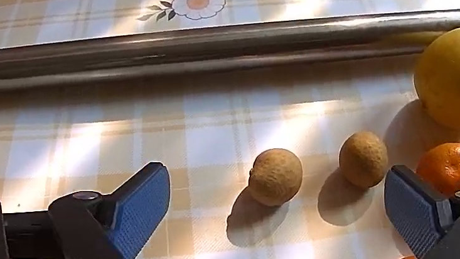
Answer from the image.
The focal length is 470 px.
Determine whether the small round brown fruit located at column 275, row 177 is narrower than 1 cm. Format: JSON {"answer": false}
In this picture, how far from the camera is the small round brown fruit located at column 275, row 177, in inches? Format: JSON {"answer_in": 8.4}
